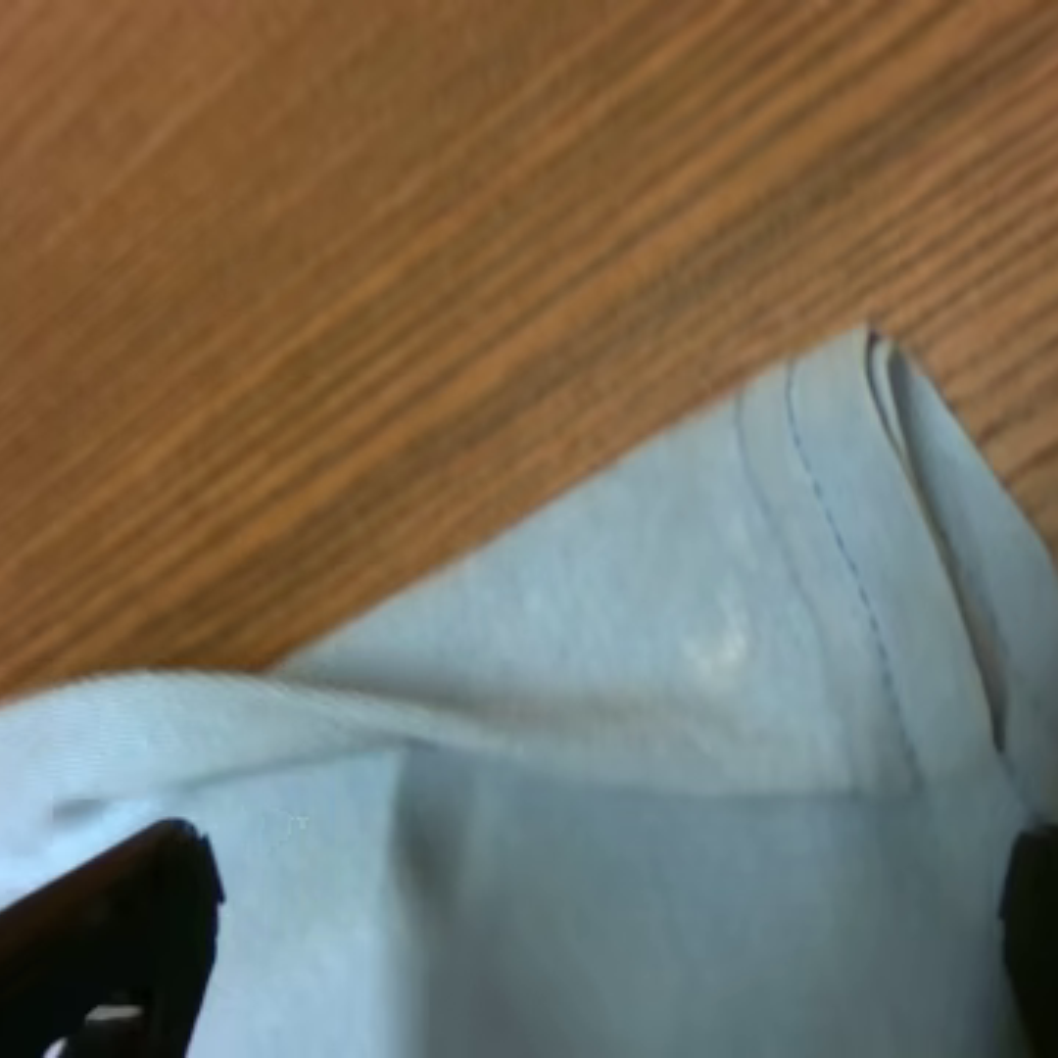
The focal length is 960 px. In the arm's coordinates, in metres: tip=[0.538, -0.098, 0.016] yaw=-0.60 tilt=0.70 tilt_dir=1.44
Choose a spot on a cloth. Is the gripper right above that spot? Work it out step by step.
Cloth: pixel (612, 809)
Going straight down, the gripper lands at: (669, 846)
Error right in the image: about -0.007 m
Error up in the image: about 0.004 m
Image right, in the arm's axes = (cos(yaw), sin(yaw)) = (cos(-0.60), sin(-0.60)) = (0.825, -0.565)
Image up, in the arm's axes = (-sin(yaw), cos(yaw)) = (0.565, 0.825)
Move = error right * image right + error up * image up = -0.007 * (0.825, -0.565) + 0.004 * (0.565, 0.825) = (-0.004, 0.007) m
Goal = tip + move = (0.538, -0.098) + (-0.004, 0.007) = (0.534, -0.091) m
Distance to move = sqrt((-0.004)^2 + 0.007^2) = 0.008 m
Lined up (within 0.02 m)? 0.008 < 0.02, so yes
